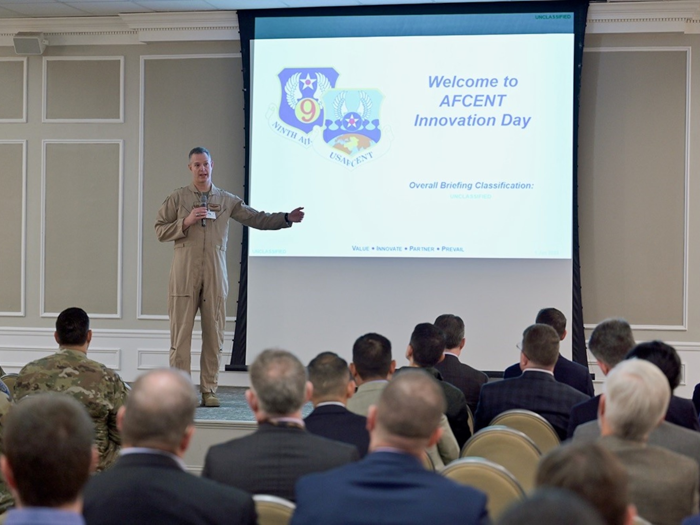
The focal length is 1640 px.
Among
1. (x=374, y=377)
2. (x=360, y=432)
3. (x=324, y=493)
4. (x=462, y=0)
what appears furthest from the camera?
(x=462, y=0)

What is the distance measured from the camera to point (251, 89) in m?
13.8

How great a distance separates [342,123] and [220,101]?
1.35m

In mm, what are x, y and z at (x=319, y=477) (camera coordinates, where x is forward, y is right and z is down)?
(3479, -64, 457)

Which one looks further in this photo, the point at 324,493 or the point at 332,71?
the point at 332,71

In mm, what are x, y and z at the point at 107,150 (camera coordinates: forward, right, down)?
(14648, -2157, -1001)

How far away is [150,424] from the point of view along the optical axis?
3577mm

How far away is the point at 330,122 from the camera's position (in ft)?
44.5

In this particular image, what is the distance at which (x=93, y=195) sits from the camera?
48.2 ft

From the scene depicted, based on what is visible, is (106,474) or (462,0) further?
(462,0)

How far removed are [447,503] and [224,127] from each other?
11.3 metres

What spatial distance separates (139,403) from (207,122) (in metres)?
10.9

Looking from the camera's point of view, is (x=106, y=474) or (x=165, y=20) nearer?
(x=106, y=474)

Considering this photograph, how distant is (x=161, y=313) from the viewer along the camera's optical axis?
14.4 metres

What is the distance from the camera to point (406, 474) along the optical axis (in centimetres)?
338

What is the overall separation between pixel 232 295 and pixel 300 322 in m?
0.73

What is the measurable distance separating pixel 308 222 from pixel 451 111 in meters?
1.50

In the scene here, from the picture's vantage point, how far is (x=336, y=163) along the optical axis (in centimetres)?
1354

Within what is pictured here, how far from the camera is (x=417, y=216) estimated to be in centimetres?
1331

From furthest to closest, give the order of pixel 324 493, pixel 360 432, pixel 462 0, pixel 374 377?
pixel 462 0 → pixel 374 377 → pixel 360 432 → pixel 324 493

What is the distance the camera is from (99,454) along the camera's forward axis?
7.10m

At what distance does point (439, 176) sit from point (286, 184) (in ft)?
4.28

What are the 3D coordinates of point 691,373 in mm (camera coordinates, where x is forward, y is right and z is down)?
(13089, 2730, 889)
